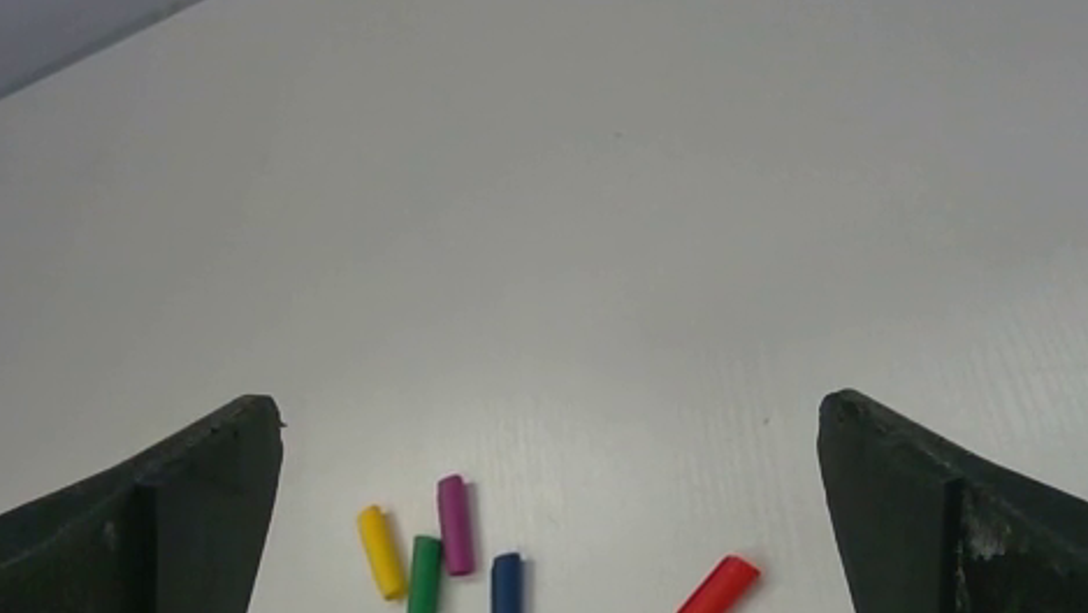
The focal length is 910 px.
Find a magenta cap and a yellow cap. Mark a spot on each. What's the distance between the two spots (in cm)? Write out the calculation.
Magenta cap: at (453, 500), depth: about 39.4 cm
Yellow cap: at (386, 563), depth: about 39.8 cm
Offset across the image: about 4.1 cm
Depth offset = 39.8 - 39.4 = 0.4 cm
Straight-line distance = sqrt(offset across the image^2 + depth offset^2) = sqrt(4.1^2 + 0.4^2) = 4.1 cm
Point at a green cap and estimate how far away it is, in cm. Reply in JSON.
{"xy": [423, 604], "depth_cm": 38.1}
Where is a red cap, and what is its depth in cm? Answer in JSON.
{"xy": [731, 579], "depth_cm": 32.8}
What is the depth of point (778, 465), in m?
0.347
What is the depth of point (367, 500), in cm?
42.4
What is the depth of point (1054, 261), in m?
0.331
